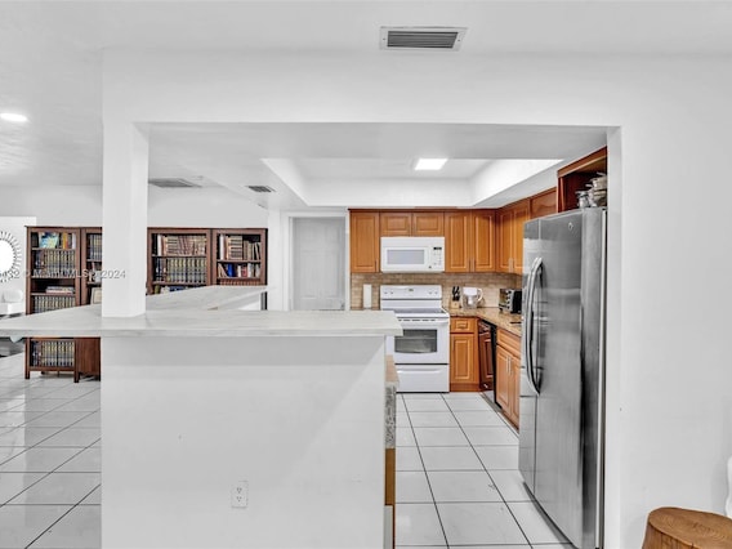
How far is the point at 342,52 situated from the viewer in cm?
206

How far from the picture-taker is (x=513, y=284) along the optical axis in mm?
5915

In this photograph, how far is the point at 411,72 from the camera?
6.80ft

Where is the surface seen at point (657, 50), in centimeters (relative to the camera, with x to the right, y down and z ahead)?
(129, -99, 203)

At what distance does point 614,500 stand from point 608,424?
342 millimetres

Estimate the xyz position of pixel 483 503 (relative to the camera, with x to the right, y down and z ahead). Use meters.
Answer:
(0.73, 1.41, 2.86)

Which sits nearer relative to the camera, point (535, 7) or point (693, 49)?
point (535, 7)

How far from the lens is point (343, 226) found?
6325 millimetres

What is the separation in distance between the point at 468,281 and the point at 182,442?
4504 mm

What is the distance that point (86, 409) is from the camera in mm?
4712

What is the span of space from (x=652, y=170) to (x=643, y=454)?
129cm

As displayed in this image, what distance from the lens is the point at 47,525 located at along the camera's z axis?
2.63 metres

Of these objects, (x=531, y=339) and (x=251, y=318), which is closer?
(x=251, y=318)

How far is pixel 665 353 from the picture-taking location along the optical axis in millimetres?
2100

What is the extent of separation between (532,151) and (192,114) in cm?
175

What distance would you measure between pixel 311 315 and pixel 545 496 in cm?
173

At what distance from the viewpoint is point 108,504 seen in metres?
2.16

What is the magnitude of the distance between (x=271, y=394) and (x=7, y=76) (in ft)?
7.02

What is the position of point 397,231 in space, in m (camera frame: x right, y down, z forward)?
(0.39, -0.53, 5.73)

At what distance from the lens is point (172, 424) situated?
216 cm

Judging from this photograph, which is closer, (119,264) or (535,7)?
(535,7)

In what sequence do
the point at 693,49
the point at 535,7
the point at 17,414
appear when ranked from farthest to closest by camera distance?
the point at 17,414
the point at 693,49
the point at 535,7

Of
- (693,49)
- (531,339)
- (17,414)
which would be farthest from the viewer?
(17,414)
